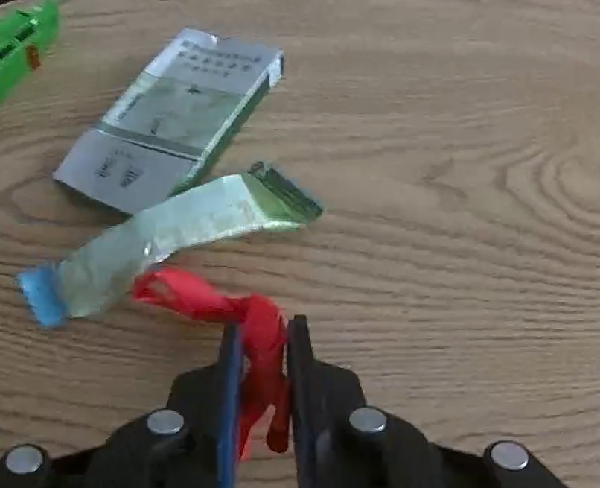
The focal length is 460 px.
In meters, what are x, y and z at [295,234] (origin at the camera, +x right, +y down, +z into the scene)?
(-0.001, -0.003, 0.157)

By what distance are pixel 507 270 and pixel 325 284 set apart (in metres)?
0.064

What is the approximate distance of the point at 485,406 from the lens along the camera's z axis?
124mm

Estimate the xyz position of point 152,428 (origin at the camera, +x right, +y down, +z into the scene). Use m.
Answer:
(-0.026, 0.033, 0.074)

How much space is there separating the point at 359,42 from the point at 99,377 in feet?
0.632

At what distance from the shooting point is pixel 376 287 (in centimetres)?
14.6

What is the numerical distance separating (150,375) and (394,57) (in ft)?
0.586

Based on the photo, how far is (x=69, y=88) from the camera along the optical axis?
0.207 m

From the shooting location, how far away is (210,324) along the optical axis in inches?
5.53

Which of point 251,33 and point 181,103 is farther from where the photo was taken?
point 251,33

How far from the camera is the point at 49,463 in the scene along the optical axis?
6.3cm

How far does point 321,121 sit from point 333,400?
0.127 metres

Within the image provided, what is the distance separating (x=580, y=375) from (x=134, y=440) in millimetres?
134

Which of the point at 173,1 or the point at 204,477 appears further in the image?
the point at 173,1

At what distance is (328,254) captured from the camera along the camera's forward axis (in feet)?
0.501

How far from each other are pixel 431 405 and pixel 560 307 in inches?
2.32

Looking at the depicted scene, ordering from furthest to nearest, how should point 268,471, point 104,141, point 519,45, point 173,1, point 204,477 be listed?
1. point 173,1
2. point 519,45
3. point 104,141
4. point 268,471
5. point 204,477

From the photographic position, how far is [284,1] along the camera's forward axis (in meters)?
0.239

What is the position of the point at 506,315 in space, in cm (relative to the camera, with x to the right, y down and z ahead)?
(6.8, 2.4, 13.9)

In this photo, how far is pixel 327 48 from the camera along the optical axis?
213 millimetres

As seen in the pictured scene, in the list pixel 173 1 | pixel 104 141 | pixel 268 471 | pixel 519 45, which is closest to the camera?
pixel 268 471

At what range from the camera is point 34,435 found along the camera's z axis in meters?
0.119
